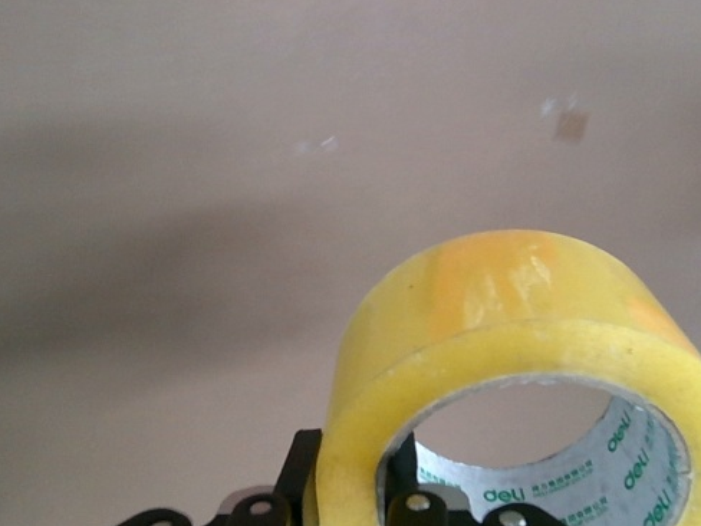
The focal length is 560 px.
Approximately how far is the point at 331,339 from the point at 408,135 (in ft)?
0.586

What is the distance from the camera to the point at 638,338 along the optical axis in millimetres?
116

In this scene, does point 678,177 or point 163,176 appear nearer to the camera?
point 163,176

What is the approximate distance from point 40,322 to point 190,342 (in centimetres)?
9.9

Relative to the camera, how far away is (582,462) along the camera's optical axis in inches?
7.28

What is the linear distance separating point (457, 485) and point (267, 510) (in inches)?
3.56

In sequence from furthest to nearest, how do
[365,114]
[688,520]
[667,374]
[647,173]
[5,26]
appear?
[647,173]
[365,114]
[5,26]
[688,520]
[667,374]

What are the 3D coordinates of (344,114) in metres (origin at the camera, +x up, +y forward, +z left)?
(0.109, 0.405, 0.004)

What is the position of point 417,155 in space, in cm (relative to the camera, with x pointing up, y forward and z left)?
(8.4, 43.5, -5.3)

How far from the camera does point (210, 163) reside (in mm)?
389

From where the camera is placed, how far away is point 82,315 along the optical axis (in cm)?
40.0

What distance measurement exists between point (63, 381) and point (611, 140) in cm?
48.9

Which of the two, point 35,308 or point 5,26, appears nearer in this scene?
point 5,26

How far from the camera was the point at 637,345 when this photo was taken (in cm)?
11.6

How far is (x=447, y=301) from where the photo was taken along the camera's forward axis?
0.132m

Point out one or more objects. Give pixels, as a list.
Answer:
- tape (529,388)

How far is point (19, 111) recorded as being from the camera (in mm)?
345

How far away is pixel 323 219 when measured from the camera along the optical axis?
0.430 metres
